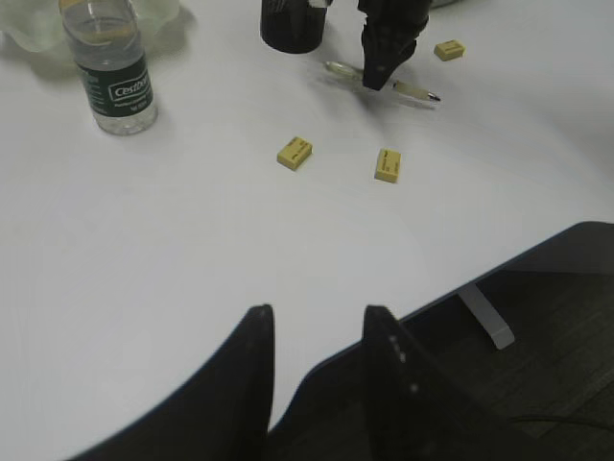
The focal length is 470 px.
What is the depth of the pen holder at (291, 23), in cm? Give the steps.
True size: about 7.4 cm
Edges: (261, 26), (323, 26)
Size in the image = 323 - 261 = 62 px
Depth = focal length * true size / size in the image = 470 * 7.4 / 62 = 56.1 cm
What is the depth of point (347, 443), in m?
0.960
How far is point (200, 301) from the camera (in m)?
0.363
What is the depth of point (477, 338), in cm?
111.9
